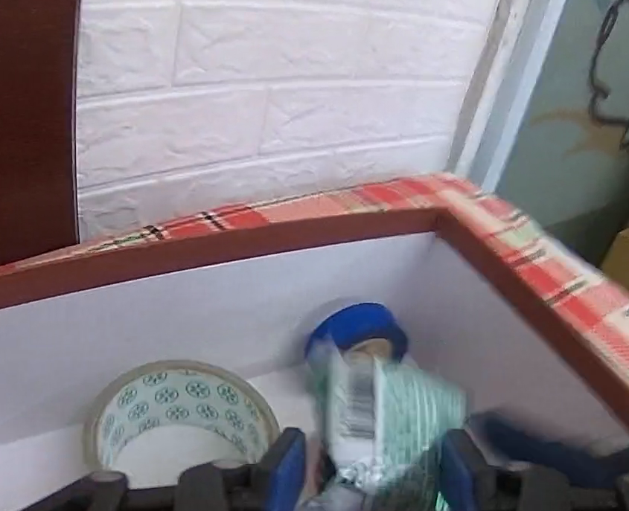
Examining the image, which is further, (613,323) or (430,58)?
(430,58)

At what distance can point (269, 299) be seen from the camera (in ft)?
0.915

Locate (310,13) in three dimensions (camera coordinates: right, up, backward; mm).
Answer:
(-8, 211, -452)

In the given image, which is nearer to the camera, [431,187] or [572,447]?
[572,447]

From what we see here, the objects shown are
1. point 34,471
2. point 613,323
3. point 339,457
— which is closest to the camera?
point 339,457

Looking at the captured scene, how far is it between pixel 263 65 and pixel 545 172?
0.595 m

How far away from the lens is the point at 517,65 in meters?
0.634

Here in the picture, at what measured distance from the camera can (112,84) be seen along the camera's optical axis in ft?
1.238

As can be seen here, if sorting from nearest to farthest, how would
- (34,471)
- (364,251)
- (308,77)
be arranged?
(34,471), (364,251), (308,77)

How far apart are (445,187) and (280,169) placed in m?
0.180

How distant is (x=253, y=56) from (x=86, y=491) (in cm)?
41.5

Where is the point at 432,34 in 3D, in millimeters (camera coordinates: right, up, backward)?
(122, 242, -559)

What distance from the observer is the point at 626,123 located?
99.8 centimetres

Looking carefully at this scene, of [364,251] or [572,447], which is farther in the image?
[364,251]

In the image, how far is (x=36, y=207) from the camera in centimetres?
36.1

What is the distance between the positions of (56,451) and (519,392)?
0.240 m

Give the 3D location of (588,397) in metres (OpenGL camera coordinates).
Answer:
(0.128, -0.065, -0.232)

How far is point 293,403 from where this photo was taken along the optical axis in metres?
0.300

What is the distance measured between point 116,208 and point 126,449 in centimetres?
24.0

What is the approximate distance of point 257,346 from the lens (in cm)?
29.2

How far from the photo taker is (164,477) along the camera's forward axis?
0.249m

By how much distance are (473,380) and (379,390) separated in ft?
0.552

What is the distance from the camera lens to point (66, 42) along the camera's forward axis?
1.038 feet
